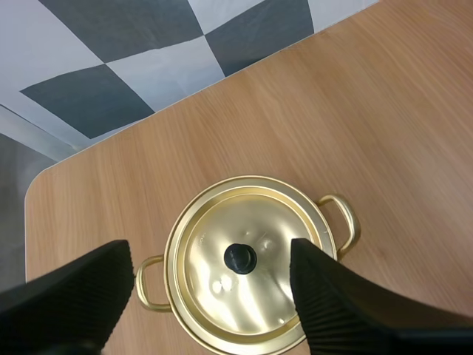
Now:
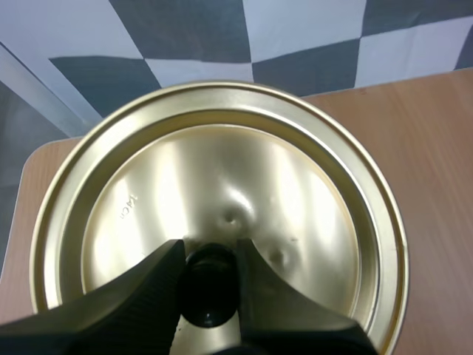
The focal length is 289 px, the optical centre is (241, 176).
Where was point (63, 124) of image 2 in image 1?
[55, 154]
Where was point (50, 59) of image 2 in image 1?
[22, 91]
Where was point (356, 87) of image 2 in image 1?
[316, 32]
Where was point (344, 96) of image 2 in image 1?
[306, 43]
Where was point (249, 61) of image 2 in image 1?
[201, 34]
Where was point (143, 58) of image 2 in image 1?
[103, 63]
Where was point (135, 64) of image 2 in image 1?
[98, 72]
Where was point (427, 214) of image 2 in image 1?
[419, 126]
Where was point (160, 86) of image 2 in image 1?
[130, 88]
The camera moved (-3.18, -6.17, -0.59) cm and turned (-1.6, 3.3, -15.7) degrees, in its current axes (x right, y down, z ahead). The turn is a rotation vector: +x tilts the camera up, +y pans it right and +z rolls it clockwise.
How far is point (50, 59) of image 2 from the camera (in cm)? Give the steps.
Same point in image 1: (22, 91)
Lens distortion: small
With the camera's turn undone = (22, 91) rotated by (1.6, -3.3, 15.7) degrees = (27, 16)
Parallax in y = 16 - 59 = -43 px
Pixels from centre = 16 - 176 = -160 px
Depth = (focal length * move down - pixels from centre * move ahead) / parallax = (289 * (-6.17) - (-160) * (-0.59)) / (-43) = (-1783.13 - 94.4) / (-43) = -1877.53 / (-43) = 43.7 cm
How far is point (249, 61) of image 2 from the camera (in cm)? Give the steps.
Same point in image 1: (201, 34)
Lens distortion: small
With the camera's turn undone = (201, 34) rotated by (1.6, -3.3, 15.7) degrees = (225, 15)
Parallax in y = 15 - 61 = -46 px
Pixels from centre = 15 - 176 = -161 px
Depth = (focal length * move down - pixels from centre * move ahead) / parallax = (289 * (-6.17) - (-161) * (-0.59)) / (-46) = (-1783.13 - 94.99) / (-46) = -1878.12 / (-46) = 40.8 cm
